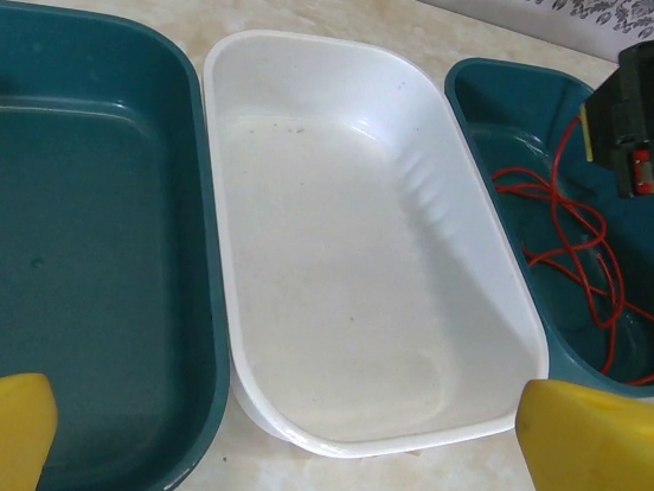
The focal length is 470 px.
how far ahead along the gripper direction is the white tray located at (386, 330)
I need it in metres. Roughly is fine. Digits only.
0.16
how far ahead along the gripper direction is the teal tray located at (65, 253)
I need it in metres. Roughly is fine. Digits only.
0.15
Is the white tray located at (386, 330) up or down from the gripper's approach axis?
down
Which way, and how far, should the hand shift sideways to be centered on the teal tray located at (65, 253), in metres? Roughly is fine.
0.12 left
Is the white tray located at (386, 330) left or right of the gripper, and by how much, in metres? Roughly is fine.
0.06 right
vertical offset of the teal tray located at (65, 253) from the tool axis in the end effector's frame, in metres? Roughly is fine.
0.05 down
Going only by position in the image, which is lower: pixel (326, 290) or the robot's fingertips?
the robot's fingertips
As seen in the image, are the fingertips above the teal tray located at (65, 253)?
no
